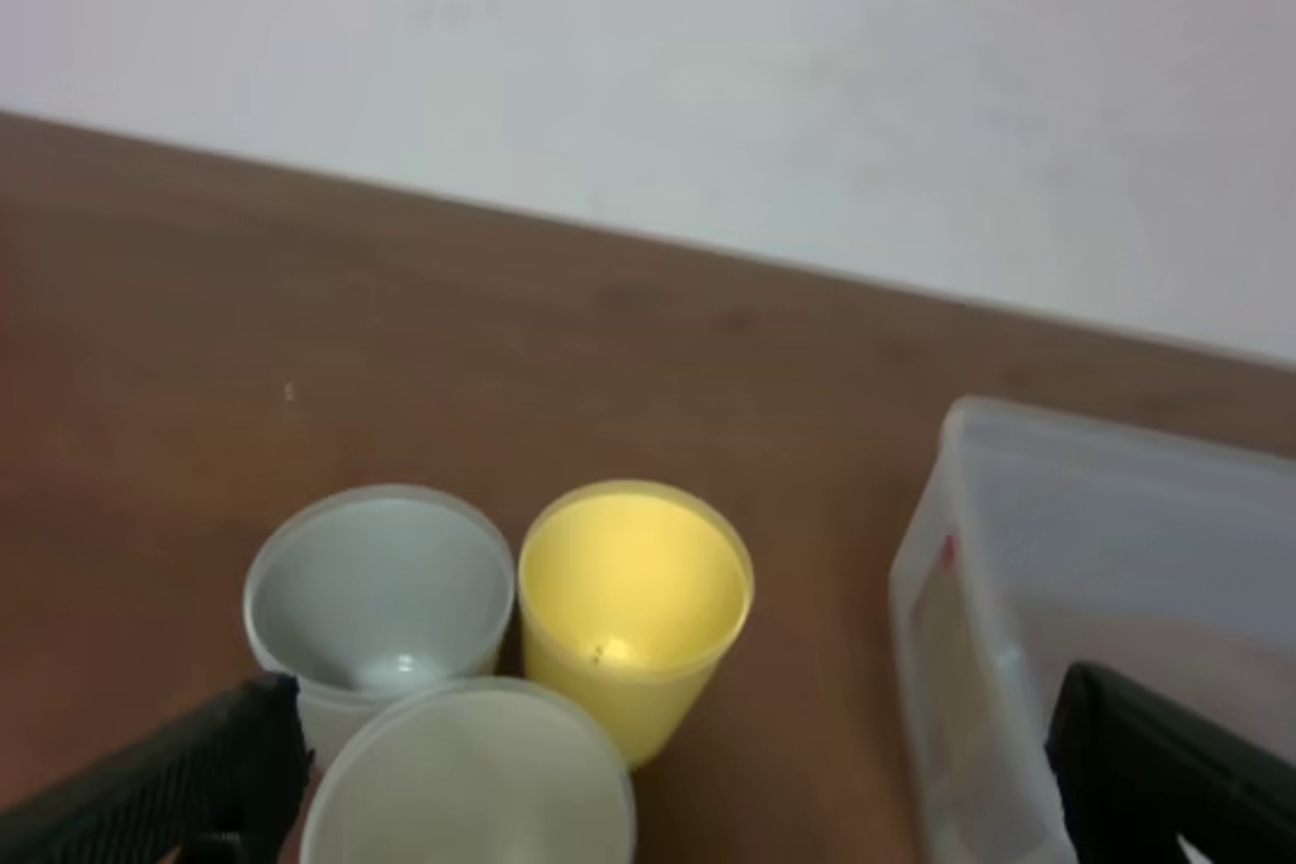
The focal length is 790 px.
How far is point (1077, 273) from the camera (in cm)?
60.7
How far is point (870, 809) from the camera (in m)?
0.303
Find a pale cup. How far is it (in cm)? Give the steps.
Pixel: (469, 773)
Edges: (329, 769), (626, 769)
Size in pixels = 626 − 329 = 297 px
Actual size ≈ 7.6 cm
Depth = focal length × actual size ÷ size in pixels = 790 × 7.6 ÷ 297 = 20.2 cm
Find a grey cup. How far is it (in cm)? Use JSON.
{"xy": [380, 587], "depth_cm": 28.5}
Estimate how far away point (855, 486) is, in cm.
44.3
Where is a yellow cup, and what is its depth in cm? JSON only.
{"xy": [635, 587], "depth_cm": 30.8}
